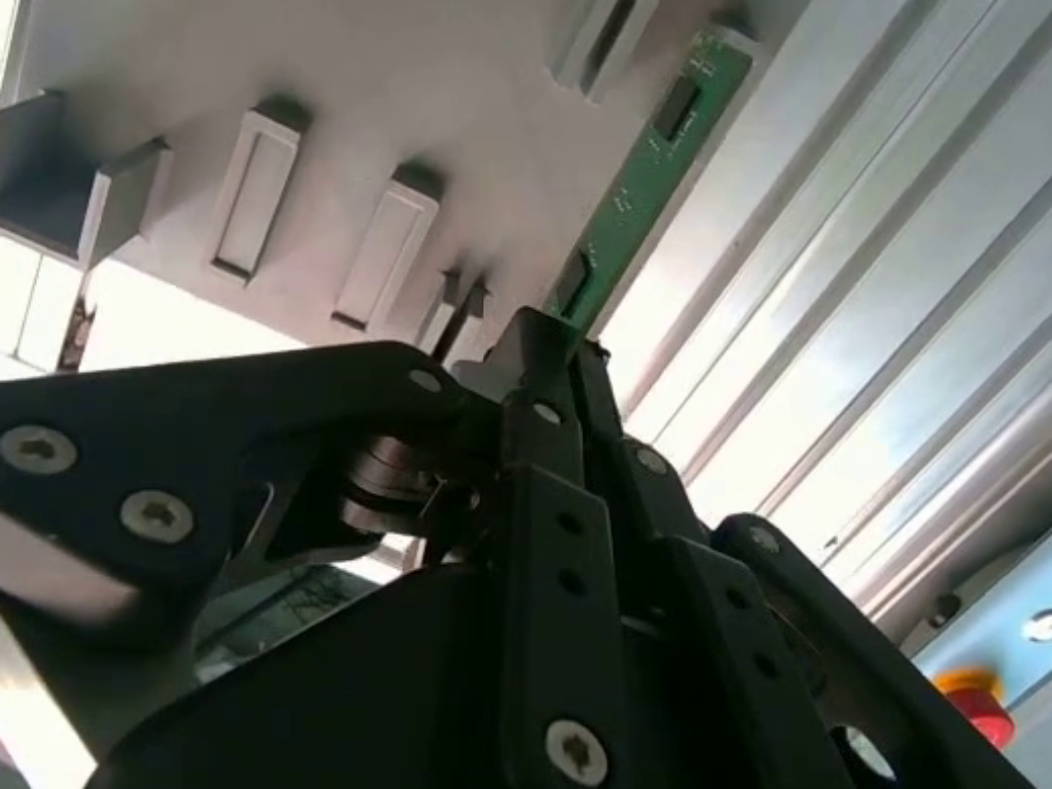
- Guess how far the green strip located at 717,65 is from the lens. Measure in meters. Roughly is fine.
- About 0.16 m.
- What's the end-to-end length of the green strip located at 717,65 in meters? Roughly is fine.
- About 0.06 m.
